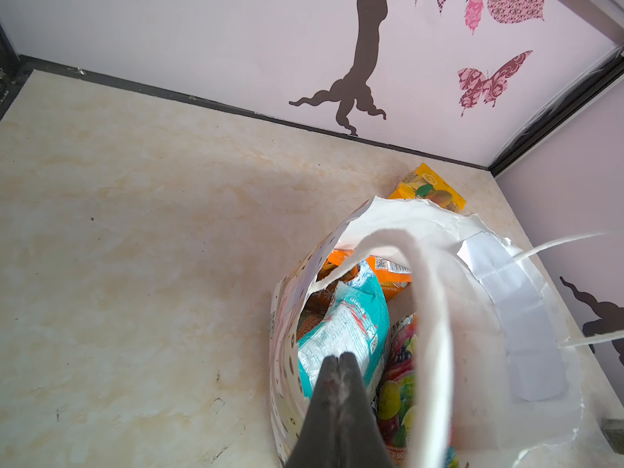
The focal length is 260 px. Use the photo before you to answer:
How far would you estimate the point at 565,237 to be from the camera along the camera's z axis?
65.4 cm

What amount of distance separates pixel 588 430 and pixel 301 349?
66.8 cm

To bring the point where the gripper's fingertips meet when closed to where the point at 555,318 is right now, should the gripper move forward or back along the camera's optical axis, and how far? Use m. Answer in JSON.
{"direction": "forward", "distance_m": 0.101}

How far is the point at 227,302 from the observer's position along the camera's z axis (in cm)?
37.5

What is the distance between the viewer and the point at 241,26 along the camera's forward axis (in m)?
0.463

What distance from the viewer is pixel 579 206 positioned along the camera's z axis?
0.638 metres

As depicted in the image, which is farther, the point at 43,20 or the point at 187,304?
the point at 43,20

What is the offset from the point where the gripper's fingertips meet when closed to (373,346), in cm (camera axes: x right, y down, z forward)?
(4.3, 4.0, 12.1)

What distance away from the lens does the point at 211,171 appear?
18.29 inches

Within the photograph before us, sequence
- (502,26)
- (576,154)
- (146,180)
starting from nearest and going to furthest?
(146,180) < (502,26) < (576,154)

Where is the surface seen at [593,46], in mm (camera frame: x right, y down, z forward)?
(682, -425, 551)

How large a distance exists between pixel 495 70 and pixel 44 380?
3.029 feet

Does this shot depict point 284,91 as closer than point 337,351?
No

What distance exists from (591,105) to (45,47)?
3.894 feet

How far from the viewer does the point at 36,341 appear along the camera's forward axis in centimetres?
30.2

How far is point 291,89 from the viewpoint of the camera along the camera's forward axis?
0.564 meters

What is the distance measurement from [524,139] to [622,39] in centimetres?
28.0

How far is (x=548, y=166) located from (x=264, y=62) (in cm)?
82.8

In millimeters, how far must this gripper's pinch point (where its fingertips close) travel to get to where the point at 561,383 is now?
192

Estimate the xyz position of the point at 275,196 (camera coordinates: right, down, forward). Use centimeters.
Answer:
(-6.4, -6.5, 48.3)

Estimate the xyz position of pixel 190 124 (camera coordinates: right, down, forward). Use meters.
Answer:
(-0.220, -0.188, 0.497)

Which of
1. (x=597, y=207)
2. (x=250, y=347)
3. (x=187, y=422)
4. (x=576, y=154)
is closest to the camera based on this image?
(x=187, y=422)

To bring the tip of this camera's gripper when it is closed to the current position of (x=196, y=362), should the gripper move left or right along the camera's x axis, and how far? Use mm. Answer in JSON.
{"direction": "left", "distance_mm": 144}

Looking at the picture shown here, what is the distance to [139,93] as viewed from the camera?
49.0 cm

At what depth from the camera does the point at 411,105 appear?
63.7 cm

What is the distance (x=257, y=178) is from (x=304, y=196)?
9.0cm

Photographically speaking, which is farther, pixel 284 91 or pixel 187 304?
pixel 284 91
